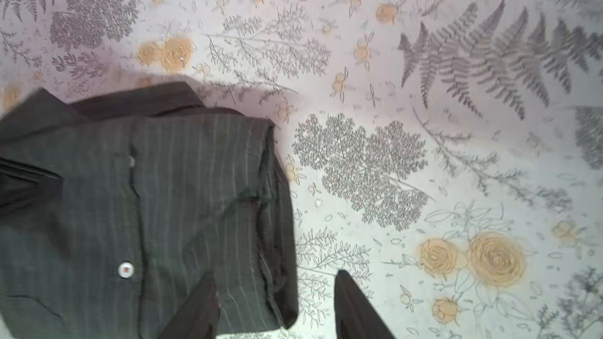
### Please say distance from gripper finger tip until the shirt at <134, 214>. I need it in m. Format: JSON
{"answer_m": 0.180}

